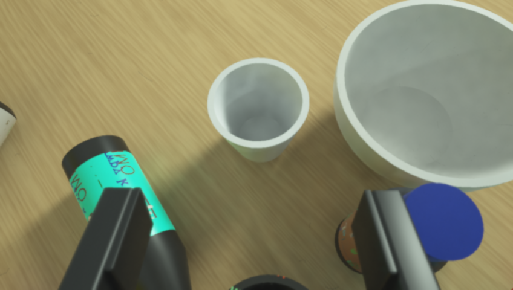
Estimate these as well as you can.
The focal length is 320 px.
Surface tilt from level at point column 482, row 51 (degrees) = 79
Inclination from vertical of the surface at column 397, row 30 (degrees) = 11
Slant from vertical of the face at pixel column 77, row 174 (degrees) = 63
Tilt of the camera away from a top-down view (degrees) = 21
